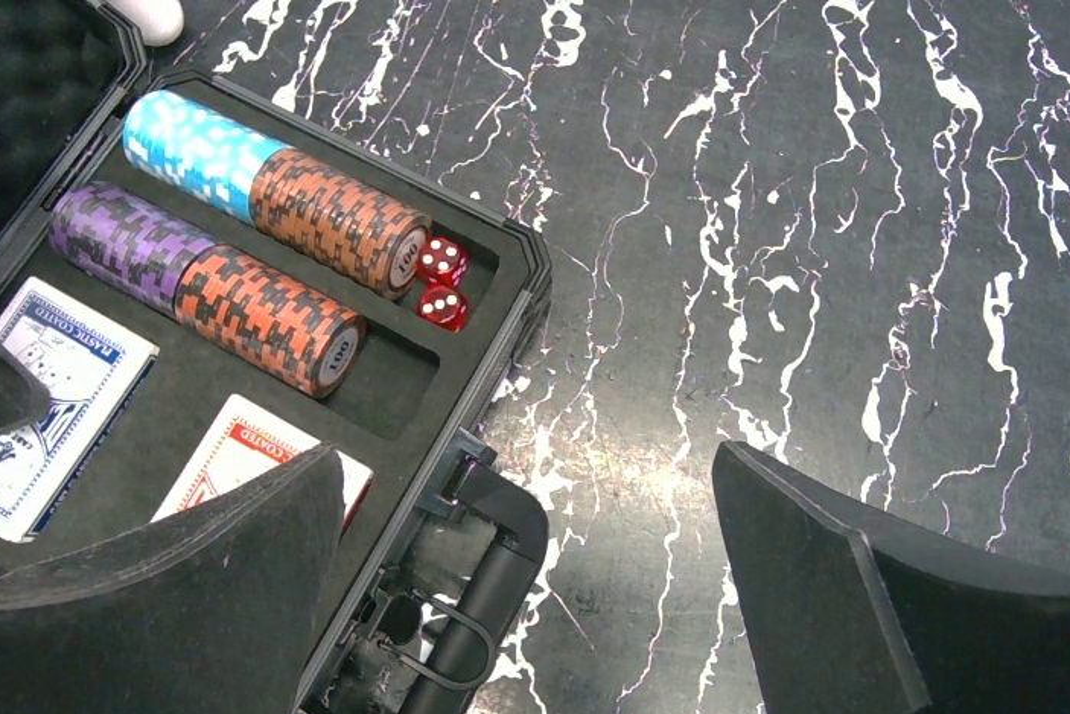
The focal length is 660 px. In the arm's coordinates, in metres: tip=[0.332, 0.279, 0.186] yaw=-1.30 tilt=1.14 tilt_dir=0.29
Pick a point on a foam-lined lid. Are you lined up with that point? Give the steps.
Foam-lined lid: at (11, 67)
Going straight down, the gripper lands at: (545, 503)
Offset right in the image ~ -0.236 m
Offset up in the image ~ 0.189 m
Image right, in the arm's axes = (cos(yaw), sin(yaw)) = (cos(-1.30), sin(-1.30)) = (0.267, -0.964)
Image up, in the arm's axes = (-sin(yaw), cos(yaw)) = (0.964, 0.267)
Move = offset right * image right + offset up * image up = -0.236 * (0.267, -0.964) + 0.189 * (0.964, 0.267) = (0.119, 0.278) m
New position = tip + move = (0.332, 0.279) + (0.119, 0.278) = (0.451, 0.557) m
Length of the move = sqrt(0.119**2 + 0.278**2) = 0.302 m
Lined up (within 0.02 m)? 0.302 >= 0.02, so no
